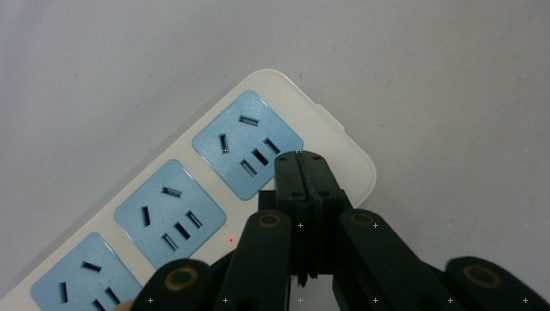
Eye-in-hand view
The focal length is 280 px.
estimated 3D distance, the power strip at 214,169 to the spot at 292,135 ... 35 millimeters.
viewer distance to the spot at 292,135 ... 116 millimeters.
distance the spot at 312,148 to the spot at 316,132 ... 7 millimeters.
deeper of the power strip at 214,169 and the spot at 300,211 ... The power strip at 214,169.
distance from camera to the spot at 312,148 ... 115 millimeters.
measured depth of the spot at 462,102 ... 144 millimeters.
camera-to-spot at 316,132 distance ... 116 millimeters.
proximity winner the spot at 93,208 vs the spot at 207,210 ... The spot at 207,210.
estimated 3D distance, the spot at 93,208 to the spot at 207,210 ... 73 millimeters.
